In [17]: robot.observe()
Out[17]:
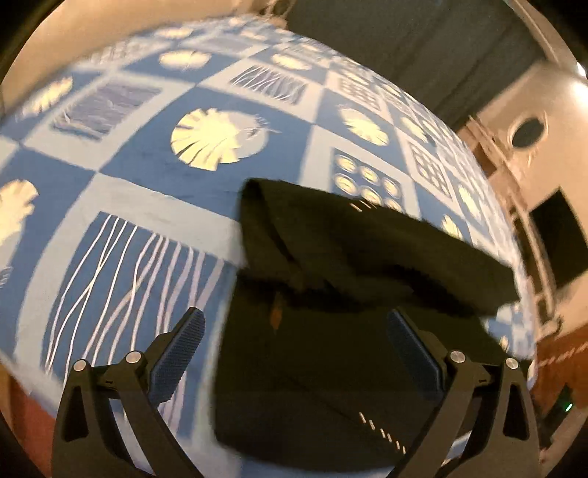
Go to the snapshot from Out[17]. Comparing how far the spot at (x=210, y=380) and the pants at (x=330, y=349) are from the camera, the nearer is the spot at (x=210, y=380).
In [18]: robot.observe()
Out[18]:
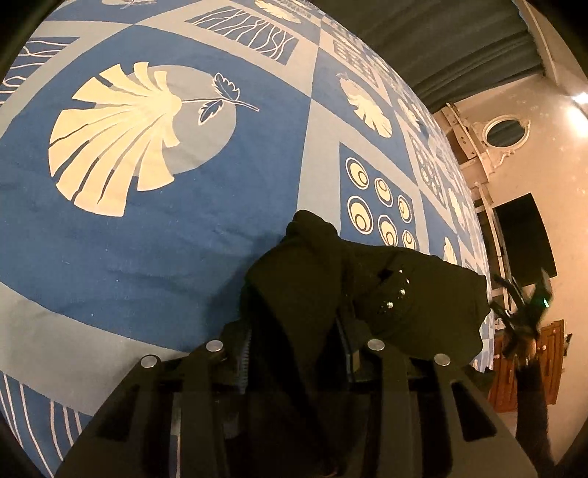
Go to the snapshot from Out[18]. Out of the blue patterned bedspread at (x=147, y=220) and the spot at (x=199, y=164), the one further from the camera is the spot at (x=199, y=164).
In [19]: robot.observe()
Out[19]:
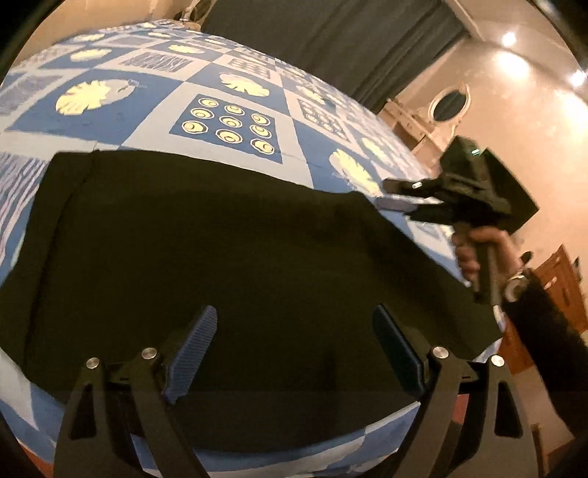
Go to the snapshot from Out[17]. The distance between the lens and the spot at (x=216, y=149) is 24 centimetres.
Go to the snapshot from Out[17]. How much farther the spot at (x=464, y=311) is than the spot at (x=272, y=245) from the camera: 6 centimetres.
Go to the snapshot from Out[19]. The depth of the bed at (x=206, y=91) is 31 centimetres.
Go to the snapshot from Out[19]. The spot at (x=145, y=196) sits 14 centimetres from the camera.
